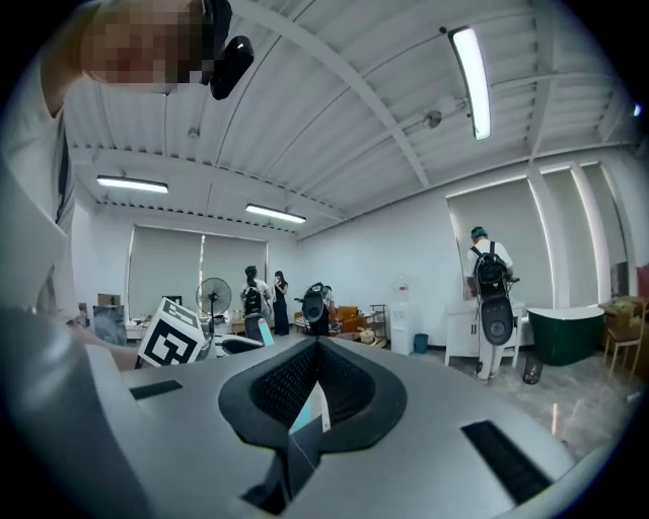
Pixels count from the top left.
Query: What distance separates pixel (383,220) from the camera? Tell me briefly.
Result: Roughly 2.81 m.
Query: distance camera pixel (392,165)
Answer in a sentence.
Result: It's about 1.88 m away.
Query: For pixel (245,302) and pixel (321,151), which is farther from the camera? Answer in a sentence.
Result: I think pixel (245,302).
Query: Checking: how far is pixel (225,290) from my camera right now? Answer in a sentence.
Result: Its depth is about 2.86 m.
